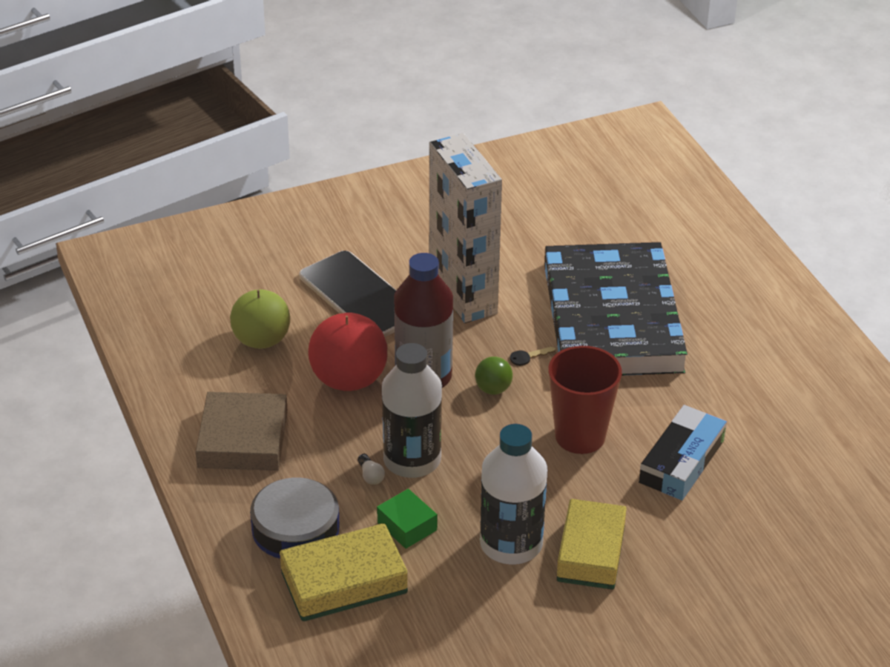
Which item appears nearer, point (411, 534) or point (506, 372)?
point (411, 534)

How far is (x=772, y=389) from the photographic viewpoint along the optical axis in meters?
2.056

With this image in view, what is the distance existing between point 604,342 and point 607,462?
155 millimetres

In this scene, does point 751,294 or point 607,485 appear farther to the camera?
point 751,294

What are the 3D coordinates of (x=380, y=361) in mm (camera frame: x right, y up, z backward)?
(-66, -29, -2019)

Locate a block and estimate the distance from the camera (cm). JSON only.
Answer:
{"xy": [407, 518], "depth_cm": 188.0}

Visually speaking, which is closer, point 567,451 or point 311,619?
point 311,619

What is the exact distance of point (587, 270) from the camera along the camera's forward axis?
85.10 inches

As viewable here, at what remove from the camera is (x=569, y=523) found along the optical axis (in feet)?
6.124

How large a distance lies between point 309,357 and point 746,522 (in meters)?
0.478

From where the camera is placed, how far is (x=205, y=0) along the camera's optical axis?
3.216m

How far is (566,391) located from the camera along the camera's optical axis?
191.8 cm

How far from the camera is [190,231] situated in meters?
2.253

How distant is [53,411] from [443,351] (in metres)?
1.104

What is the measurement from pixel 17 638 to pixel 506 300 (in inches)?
35.42

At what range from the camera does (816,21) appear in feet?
12.471

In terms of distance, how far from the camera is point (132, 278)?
2.188 metres

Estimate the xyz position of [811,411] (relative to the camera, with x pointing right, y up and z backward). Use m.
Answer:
(0.380, -0.081, -2.030)
